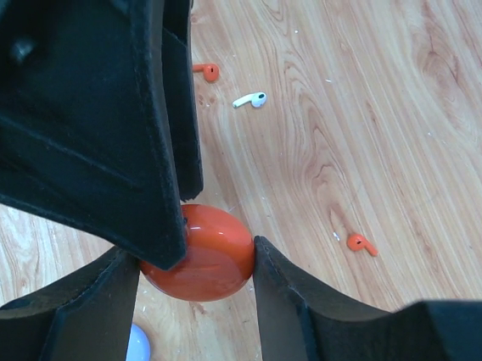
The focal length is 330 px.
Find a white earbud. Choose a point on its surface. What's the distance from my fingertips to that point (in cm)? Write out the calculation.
Where the fingertips would meet: pixel (196, 244), depth ~ 14.9 cm
White earbud: pixel (258, 99), depth ~ 31.9 cm
Forward = object depth - fingertip depth = 31.9 - 14.9 = 17.0 cm
Right of the fingertips ~ 5.2 cm
Down from the fingertips ~ -11.8 cm
Distance = sqrt(forward**2 + right**2 + down**2) = sqrt(17.0**2 + 5.2**2 + (-11.8)**2) = 21.3 cm
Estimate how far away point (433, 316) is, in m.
0.035
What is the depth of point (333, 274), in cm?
31.1
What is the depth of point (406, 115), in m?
0.358
